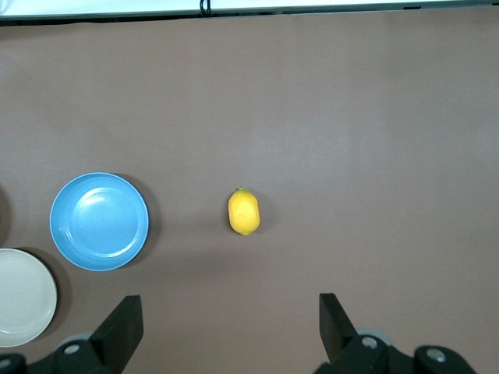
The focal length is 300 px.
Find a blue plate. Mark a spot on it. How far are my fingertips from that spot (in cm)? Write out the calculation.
Where the fingertips would meet: at (231, 298), depth ≈ 16.4 cm
Blue plate: at (98, 222), depth ≈ 61.4 cm
Ahead = object depth − fingertip depth = 61.4 − 16.4 = 45.0 cm
Right of the fingertips ≈ -30.1 cm
Down from the fingertips ≈ 1.0 cm
Total distance = √(ahead² + right² + down²) = √(45.0² + (-30.1)² + 1.0²) = 54.1 cm
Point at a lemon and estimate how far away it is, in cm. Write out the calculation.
Pixel: (243, 211)
Edges: (244, 188), (244, 234)
Size in the image = 234 − 188 = 46 px
Physical size ≈ 8.8 cm
Distance from the camera = focal length × physical size ÷ size in the image = 300 × 8.8 ÷ 46 = 57.4 cm
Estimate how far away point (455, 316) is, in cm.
62.8
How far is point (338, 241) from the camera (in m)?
0.625
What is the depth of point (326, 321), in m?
0.135
